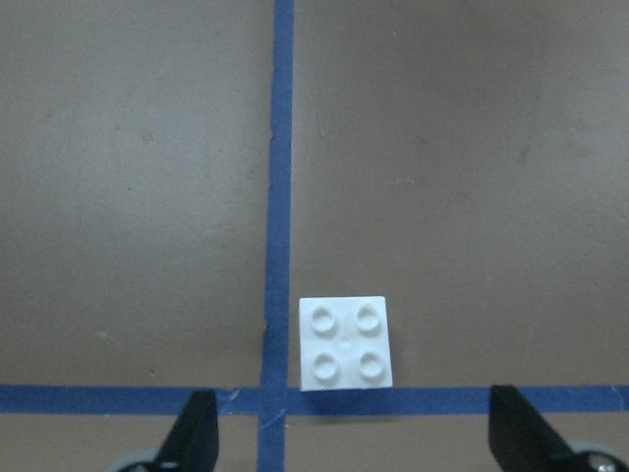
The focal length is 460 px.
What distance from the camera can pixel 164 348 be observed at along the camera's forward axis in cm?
17.6

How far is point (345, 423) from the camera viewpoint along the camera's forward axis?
17.1cm

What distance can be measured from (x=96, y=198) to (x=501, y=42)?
0.211m

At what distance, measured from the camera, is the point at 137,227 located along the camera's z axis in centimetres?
19.1

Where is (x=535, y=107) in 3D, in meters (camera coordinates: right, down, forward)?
(0.107, -0.063, 0.224)

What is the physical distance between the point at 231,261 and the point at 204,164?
46 millimetres

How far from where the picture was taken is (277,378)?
0.574 feet

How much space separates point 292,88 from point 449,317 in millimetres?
126

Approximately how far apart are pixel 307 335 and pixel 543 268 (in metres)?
0.109

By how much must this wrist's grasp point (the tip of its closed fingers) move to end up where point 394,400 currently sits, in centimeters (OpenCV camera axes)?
(1.8, 0.5, 1.5)

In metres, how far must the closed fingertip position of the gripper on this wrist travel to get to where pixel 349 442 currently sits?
0.021

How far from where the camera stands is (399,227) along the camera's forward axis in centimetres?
19.9

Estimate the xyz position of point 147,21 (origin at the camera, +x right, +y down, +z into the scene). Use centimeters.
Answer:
(-8.3, -10.6, 22.5)

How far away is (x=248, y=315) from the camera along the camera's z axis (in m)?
0.182

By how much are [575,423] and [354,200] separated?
0.124 meters

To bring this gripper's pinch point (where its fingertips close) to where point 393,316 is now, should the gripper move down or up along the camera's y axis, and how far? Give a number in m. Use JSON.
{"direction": "up", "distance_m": 0.025}

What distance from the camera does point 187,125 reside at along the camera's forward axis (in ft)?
0.682

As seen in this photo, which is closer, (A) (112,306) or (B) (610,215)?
(A) (112,306)

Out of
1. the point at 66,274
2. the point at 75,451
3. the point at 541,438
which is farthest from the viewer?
the point at 66,274

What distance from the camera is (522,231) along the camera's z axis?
20.2 cm

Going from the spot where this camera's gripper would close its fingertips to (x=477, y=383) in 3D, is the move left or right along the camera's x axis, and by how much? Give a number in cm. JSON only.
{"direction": "right", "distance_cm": 5.1}

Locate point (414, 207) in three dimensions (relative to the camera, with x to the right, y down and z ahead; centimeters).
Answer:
(4.3, -1.2, 20.2)

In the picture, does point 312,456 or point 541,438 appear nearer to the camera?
point 541,438

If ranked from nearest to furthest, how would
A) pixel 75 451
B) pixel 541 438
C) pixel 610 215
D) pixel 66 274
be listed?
pixel 541 438 → pixel 75 451 → pixel 66 274 → pixel 610 215

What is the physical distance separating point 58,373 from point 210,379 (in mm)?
57

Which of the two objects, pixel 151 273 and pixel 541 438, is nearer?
pixel 541 438

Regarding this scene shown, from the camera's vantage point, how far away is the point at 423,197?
204 millimetres
